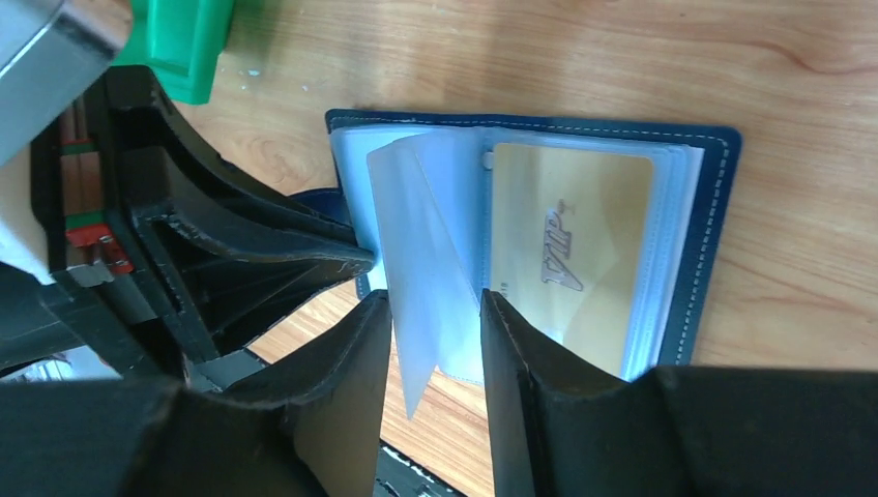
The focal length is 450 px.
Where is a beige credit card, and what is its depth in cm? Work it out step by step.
Location: (572, 194)
Opposite edges: (491, 244), (637, 267)
Apparent size = sqrt((637 - 491)^2 + (267 - 244)^2) = 148 px
Actual size: about 5.3 cm
Distance from the camera = focal length * actual size / apparent size = 450 * 5.3 / 148 = 16.1 cm
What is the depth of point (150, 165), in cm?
11.1
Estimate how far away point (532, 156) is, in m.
0.154
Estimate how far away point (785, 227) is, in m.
0.129
